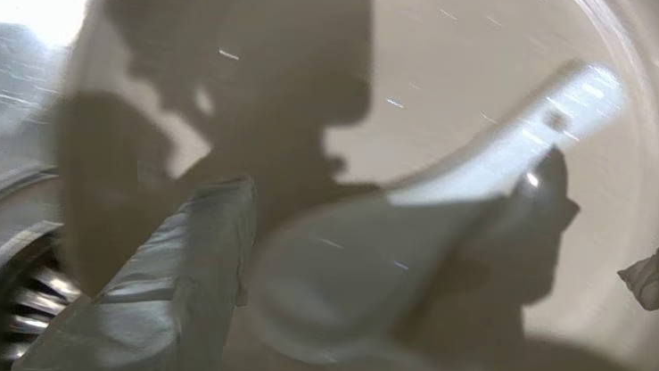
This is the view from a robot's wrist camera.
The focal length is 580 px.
Checking: how far is the white spoon @ (336, 292) from my camera right now (m)? Number only. 0.189
I want to know how far the white spoon @ (336, 292) is from point (80, 197). Measure in m. Number only. 0.080
What depth would a depth sensor at the camera report for point (584, 133) (m)? Number only. 0.194
what is distance of point (243, 47) to the camera
Measure in m. Number only. 0.188
Camera distance of point (336, 185) (m)? Number only. 0.192
distance from camera to point (332, 57) (m)? Number only. 0.191
